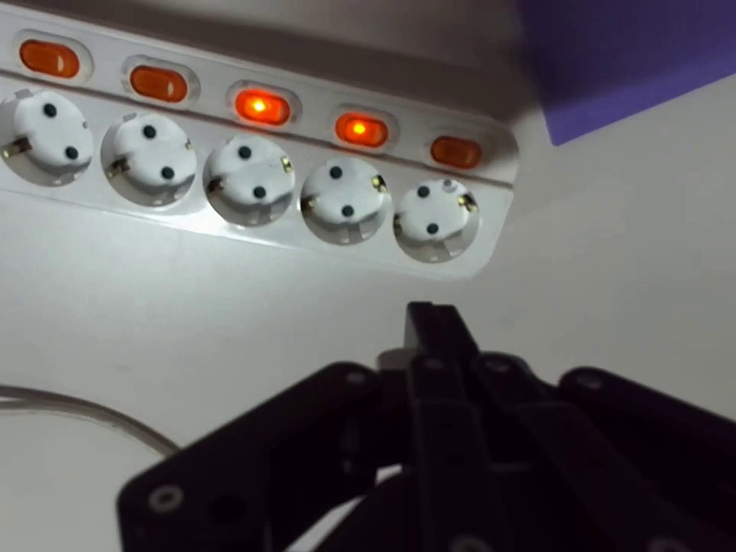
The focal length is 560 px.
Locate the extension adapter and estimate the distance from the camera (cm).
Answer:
[198, 127], 23.2 cm

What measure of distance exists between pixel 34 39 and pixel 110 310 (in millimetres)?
137

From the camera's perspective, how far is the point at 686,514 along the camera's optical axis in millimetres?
78

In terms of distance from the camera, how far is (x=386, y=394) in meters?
0.12

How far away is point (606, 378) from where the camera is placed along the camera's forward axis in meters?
0.12

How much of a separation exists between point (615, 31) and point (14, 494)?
417 mm

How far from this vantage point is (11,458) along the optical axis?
1.051 ft

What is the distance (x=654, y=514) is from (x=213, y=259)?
245mm

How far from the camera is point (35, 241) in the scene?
273 mm

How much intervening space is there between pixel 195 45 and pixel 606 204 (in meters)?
0.22

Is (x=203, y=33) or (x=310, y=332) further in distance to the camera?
(x=310, y=332)

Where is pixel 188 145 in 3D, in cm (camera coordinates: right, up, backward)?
(-7.7, 5.6, -23.7)

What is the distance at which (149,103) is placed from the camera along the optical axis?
0.749ft

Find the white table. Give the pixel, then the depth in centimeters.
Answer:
[652,291], 32.7 centimeters

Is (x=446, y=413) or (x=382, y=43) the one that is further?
(x=382, y=43)

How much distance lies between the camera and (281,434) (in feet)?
0.33

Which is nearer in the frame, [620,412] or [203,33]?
[620,412]

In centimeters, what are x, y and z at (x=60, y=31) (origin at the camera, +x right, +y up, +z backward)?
(-12.0, 9.5, -21.3)

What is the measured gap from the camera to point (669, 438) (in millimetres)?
108
